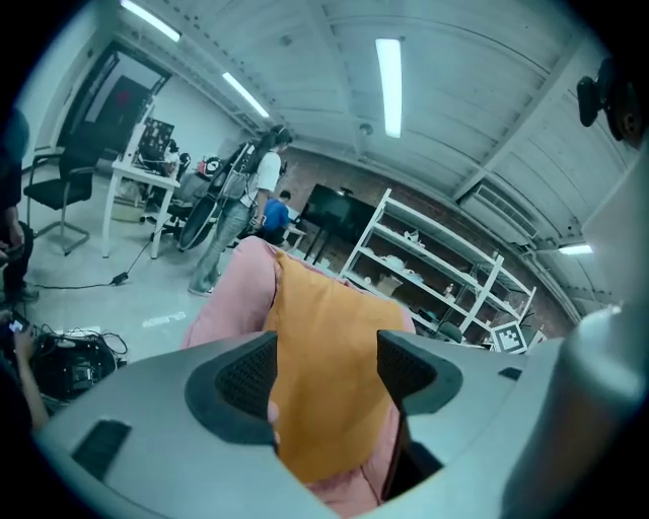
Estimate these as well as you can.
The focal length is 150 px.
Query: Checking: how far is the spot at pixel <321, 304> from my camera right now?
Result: About 26.1 cm from the camera.
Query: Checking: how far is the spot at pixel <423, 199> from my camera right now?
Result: About 247.0 cm from the camera.
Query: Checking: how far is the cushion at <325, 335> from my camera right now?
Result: About 24.0 cm from the camera.
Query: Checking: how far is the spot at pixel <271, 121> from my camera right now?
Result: About 267.5 cm from the camera.
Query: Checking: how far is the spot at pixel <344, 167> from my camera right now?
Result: About 297.4 cm from the camera.
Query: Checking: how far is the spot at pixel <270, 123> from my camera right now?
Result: About 296.8 cm from the camera.
